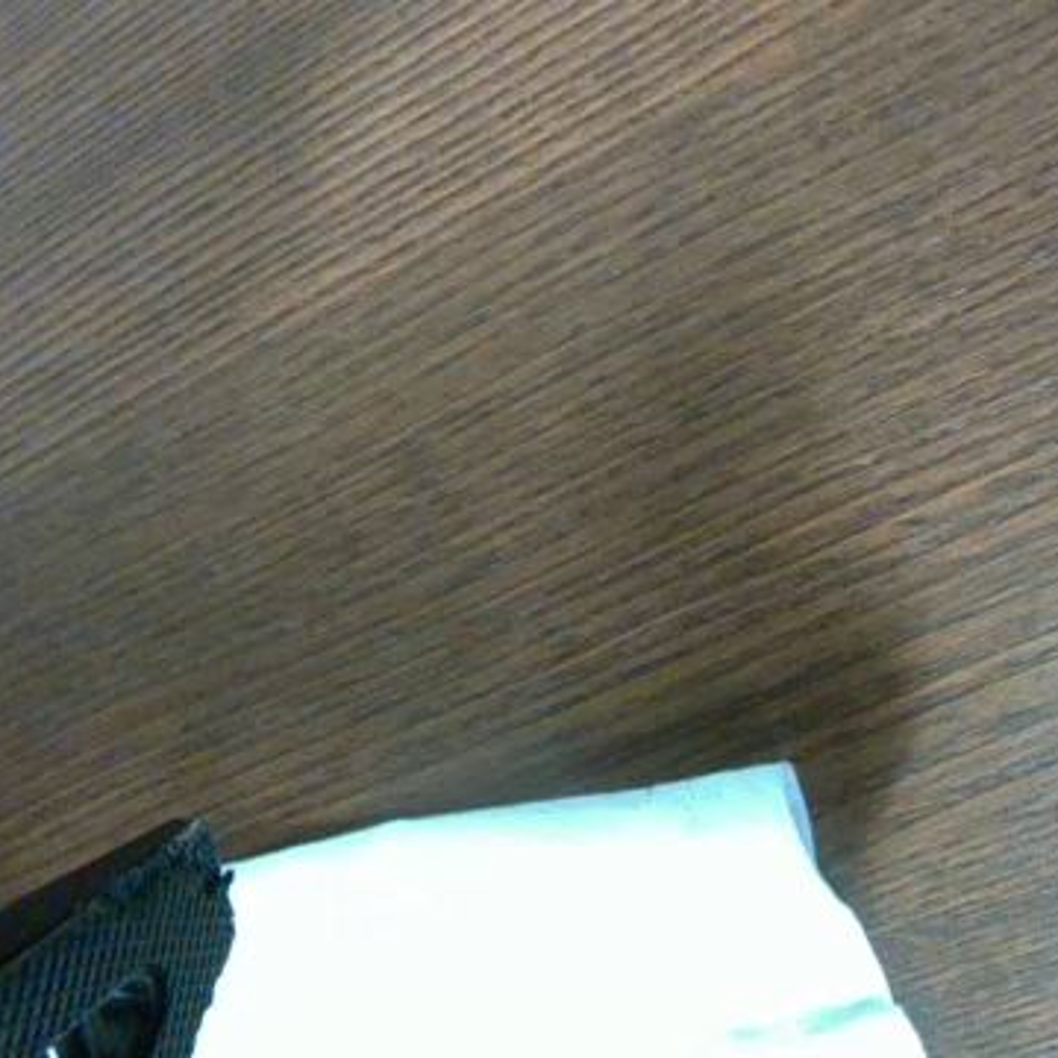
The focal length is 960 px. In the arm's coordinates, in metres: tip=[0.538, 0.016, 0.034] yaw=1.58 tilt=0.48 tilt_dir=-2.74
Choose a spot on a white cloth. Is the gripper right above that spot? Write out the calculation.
White cloth: at (615, 924)
Where the gripper would land: (727, 776)
Error right in the image ≈ -0.016 m
Error up in the image ≈ -0.023 m
Image right, in the arm's axes = (cos(yaw), sin(yaw)) = (cos(1.58), sin(1.58)) = (-0.009, 1.000)
Image up, in the arm's axes = (-sin(yaw), cos(yaw)) = (-1.000, -0.009)
Move = error right × image right + error up × image up = -0.016 × (-0.009, 1.000) + (-0.023) × (-1.000, -0.009) = (0.023, -0.016) m
New position = tip + move = (0.538, 0.016) + (0.023, -0.016) = (0.561, 0.000) m
Length of the move = √(0.023² + (-0.016)²) = 0.028 m
Lined up (within 0.02 m)? 0.028 ≥ 0.02, so no
